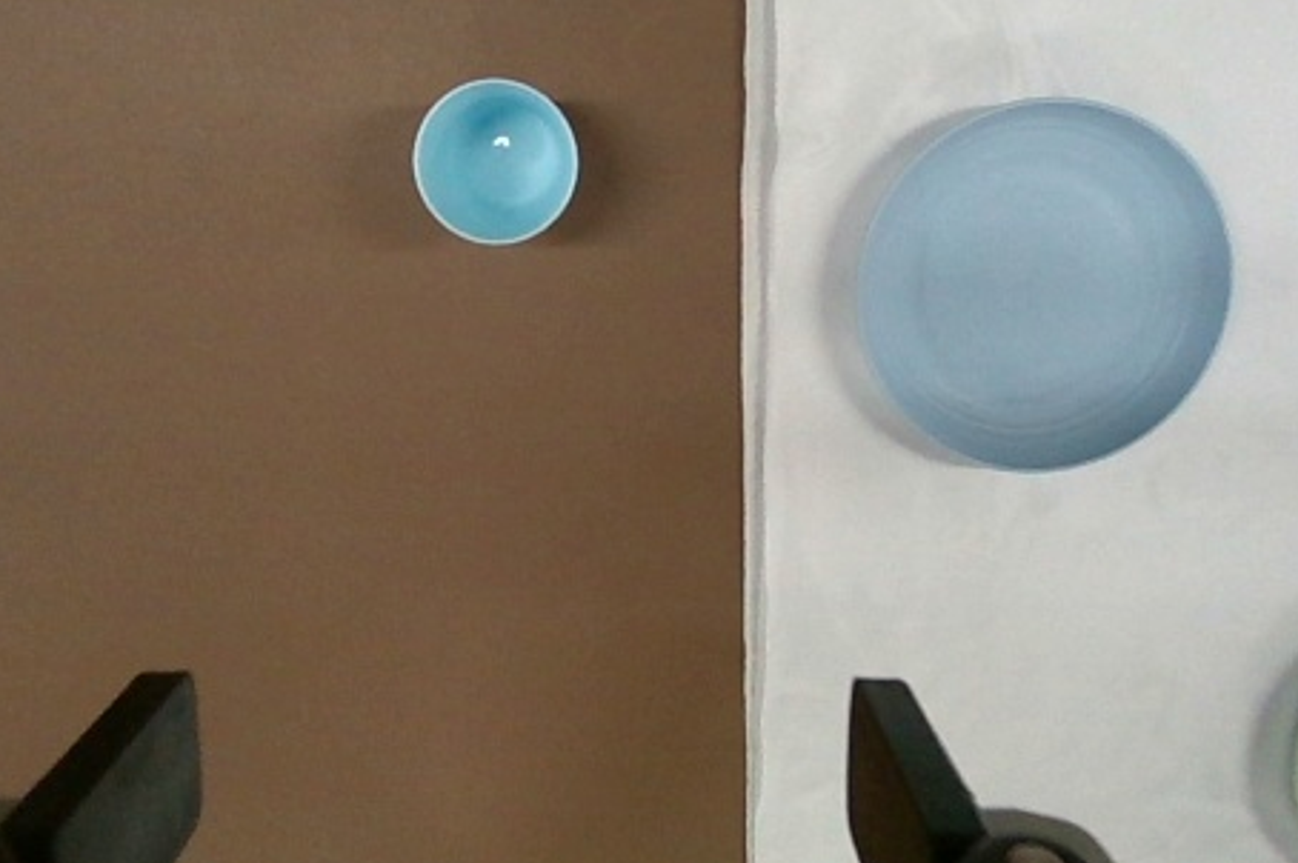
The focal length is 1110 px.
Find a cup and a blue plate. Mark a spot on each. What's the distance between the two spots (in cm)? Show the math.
Cup: at (496, 161), depth: about 57.9 cm
Blue plate: at (1042, 281), depth: about 59.4 cm
Gap in the image plane: about 29.8 cm
Depth gap = 59.4 - 57.9 = 1.5 cm
Total distance = sqrt(gap in the image plane^2 + depth gap^2) = sqrt(29.8^2 + 1.5^2) = 29.8 cm
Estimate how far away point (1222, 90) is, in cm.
58.2
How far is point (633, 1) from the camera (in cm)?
58.0
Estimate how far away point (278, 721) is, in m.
0.642
